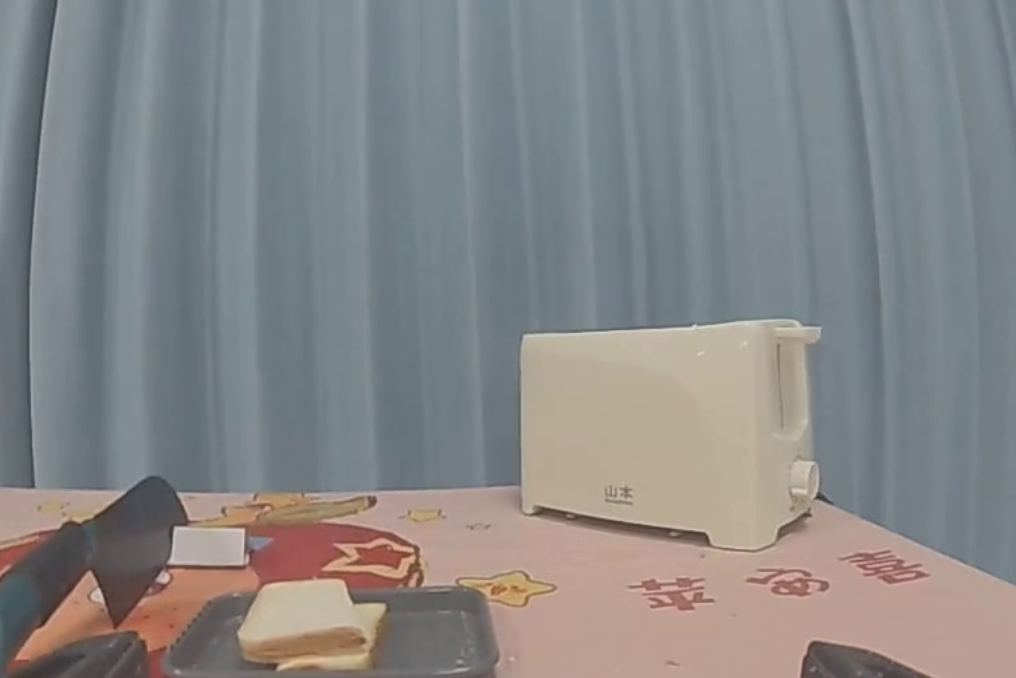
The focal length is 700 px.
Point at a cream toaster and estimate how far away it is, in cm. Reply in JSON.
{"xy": [646, 426], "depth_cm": 50.6}
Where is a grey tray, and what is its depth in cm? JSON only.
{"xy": [431, 647], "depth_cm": 32.1}
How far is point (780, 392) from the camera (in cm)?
47.4
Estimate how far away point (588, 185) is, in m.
1.173
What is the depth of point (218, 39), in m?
1.216
